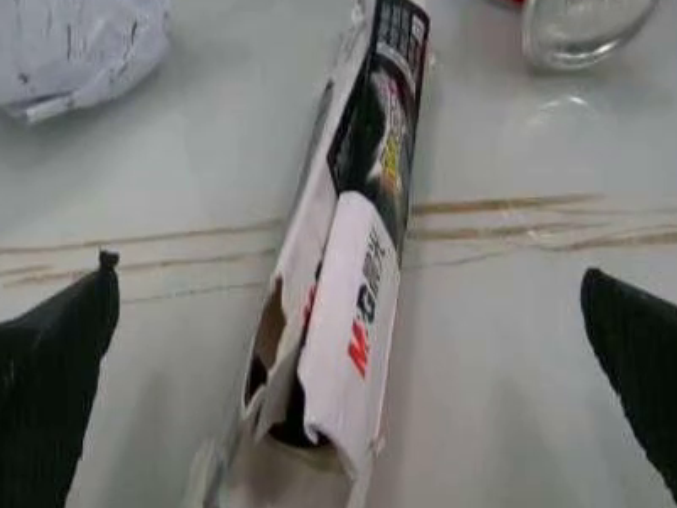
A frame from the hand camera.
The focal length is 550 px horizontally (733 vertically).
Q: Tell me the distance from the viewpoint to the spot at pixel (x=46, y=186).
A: about 16.8 centimeters
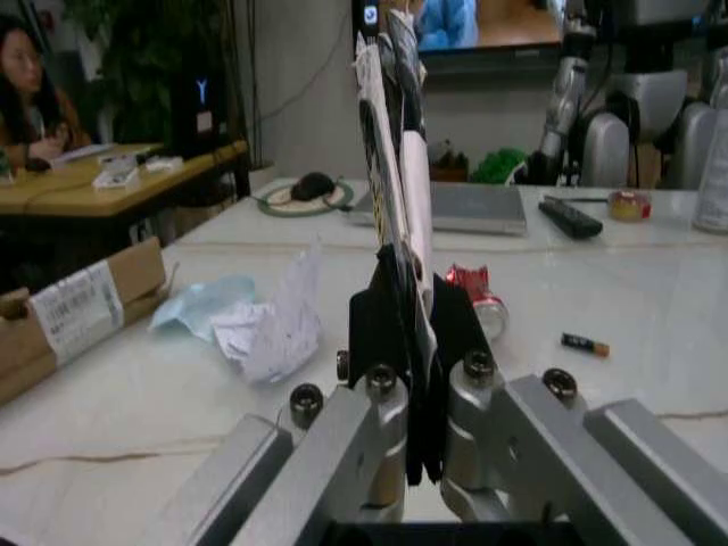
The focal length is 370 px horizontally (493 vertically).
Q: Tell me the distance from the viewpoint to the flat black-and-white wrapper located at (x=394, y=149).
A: about 12.9 centimeters
